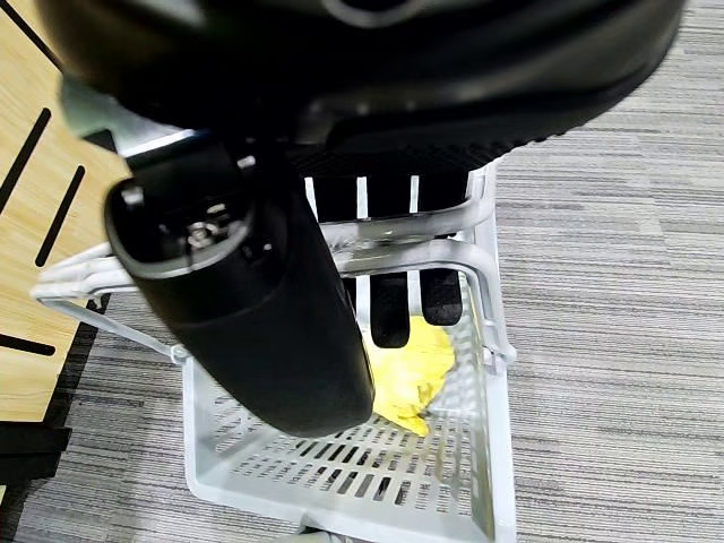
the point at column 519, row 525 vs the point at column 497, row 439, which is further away the point at column 519, row 525
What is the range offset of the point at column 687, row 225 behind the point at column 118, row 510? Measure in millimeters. roughly 99 mm
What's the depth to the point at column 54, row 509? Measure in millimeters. roughly 577 mm
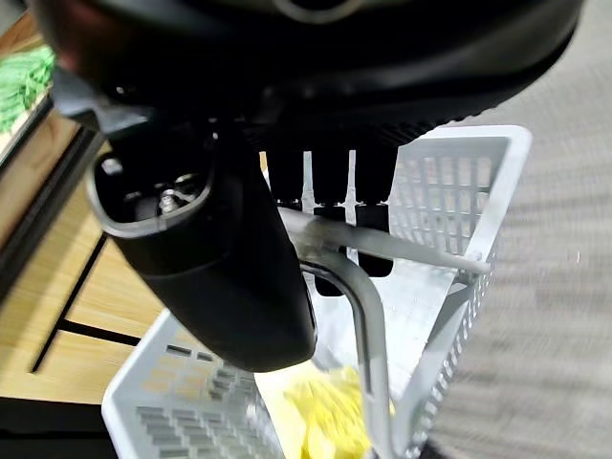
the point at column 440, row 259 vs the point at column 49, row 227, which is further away the point at column 49, row 227
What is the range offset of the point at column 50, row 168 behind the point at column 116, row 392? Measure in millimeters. roughly 173 mm
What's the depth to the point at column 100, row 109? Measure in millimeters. roughly 52 mm
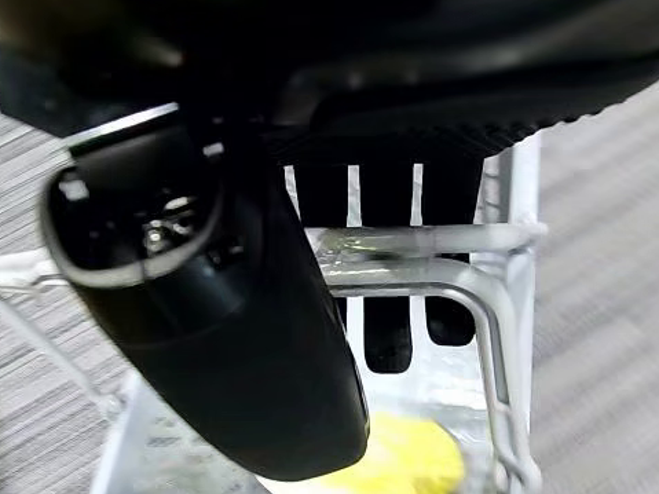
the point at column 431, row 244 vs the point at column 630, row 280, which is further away the point at column 630, row 280
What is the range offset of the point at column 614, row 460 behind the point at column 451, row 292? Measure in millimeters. roughly 380 mm
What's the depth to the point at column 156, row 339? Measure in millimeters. roughly 57 mm
